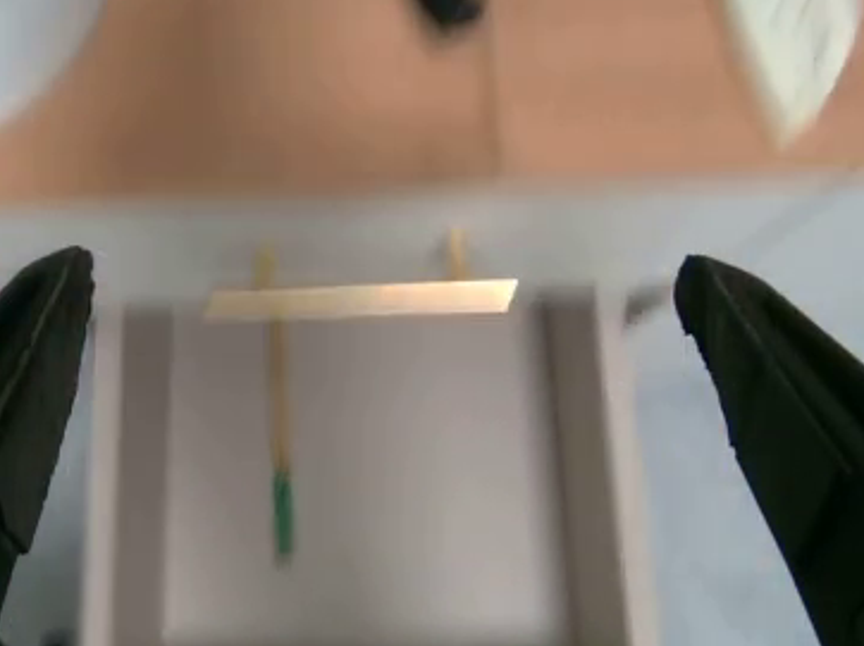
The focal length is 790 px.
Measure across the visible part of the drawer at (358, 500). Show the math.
Physical size ≈ 35.3 cm
Edges: (89, 500), (640, 500)
Size in pixels = 640 - 89 = 551 px
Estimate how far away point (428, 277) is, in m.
0.455
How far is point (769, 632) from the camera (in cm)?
93.0
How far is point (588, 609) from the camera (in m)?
0.574
